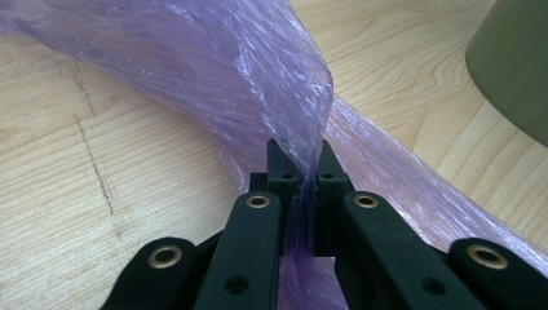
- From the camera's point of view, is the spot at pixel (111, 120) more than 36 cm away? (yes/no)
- no
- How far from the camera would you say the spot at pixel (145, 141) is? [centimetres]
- Around 14.0 cm.
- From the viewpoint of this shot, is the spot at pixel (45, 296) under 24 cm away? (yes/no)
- yes
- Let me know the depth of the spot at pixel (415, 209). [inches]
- It's about 5.0 in away.
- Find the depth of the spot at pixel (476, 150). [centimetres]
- It's roughly 16.4 cm from the lens.
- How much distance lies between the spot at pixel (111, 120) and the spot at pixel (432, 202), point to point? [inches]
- Around 6.4 in.
